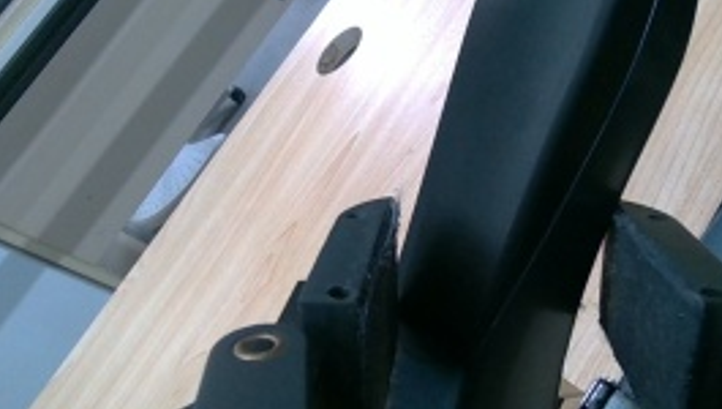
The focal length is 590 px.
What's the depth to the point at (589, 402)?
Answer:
6.1 inches
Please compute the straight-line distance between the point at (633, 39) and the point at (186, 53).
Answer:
58.8 inches
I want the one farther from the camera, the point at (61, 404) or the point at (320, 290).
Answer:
the point at (61, 404)
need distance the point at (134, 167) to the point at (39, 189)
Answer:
7.8 inches
